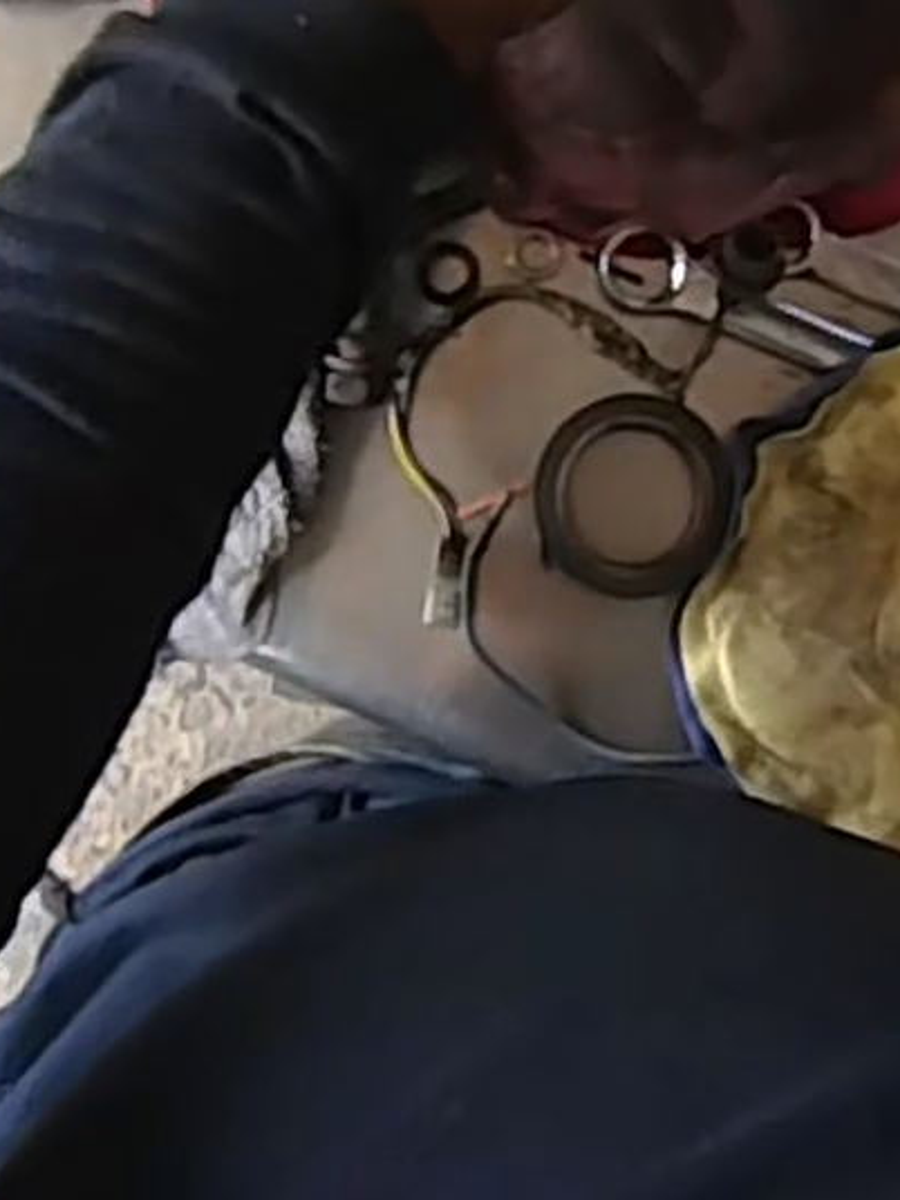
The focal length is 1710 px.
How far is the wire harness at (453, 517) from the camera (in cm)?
46.9
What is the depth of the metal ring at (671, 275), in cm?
46.3
